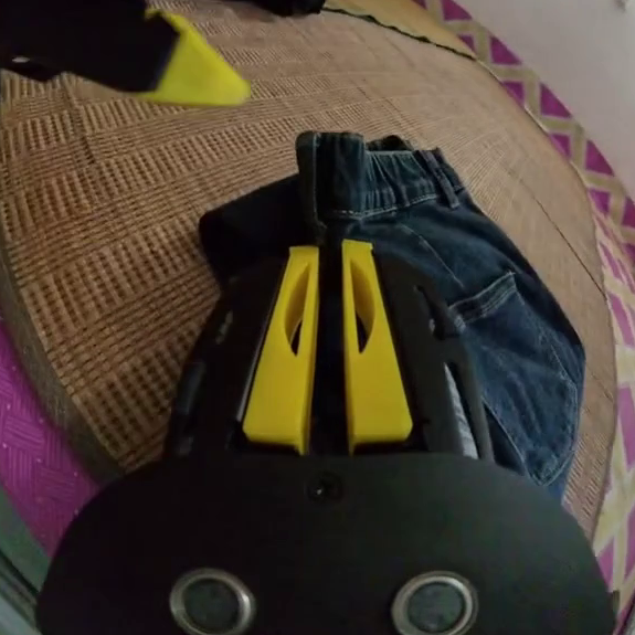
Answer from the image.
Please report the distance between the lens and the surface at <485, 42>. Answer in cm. 114.7 cm
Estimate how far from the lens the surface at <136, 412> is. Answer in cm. 17.4 cm
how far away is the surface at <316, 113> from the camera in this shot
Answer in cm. 33.4 cm
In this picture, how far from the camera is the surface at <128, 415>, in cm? 17.2 cm
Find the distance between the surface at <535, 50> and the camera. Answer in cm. 100.7 cm
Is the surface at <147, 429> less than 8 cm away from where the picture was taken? No
